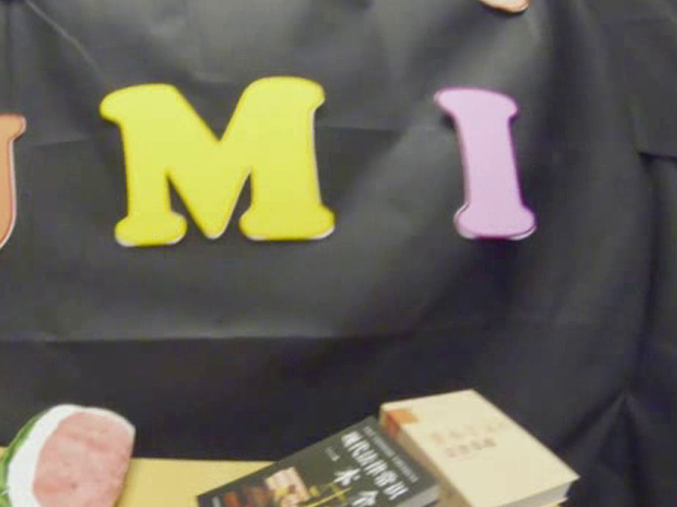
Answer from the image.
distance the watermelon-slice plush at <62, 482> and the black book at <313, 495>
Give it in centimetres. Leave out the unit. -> 28.5
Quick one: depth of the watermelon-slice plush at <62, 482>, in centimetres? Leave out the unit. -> 38.6
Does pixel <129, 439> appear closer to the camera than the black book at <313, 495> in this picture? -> nope
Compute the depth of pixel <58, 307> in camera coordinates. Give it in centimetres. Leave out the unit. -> 68.3
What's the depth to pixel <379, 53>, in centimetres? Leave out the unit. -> 79.0
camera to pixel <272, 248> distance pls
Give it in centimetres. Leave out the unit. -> 75.4
